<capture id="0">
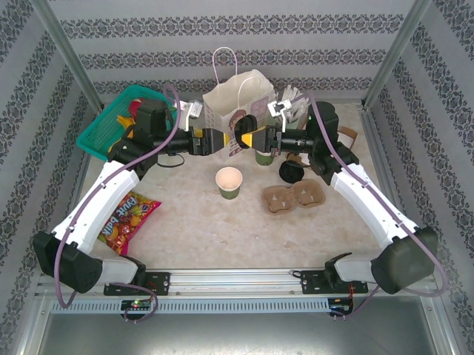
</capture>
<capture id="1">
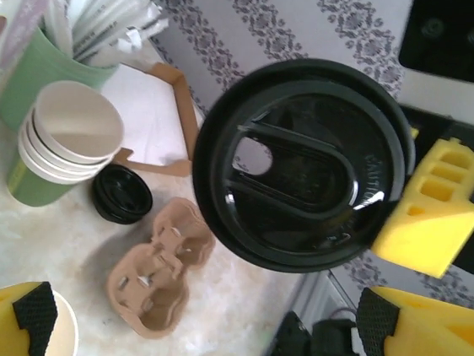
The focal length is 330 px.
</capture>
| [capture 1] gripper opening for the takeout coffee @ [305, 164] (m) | 0.077 |
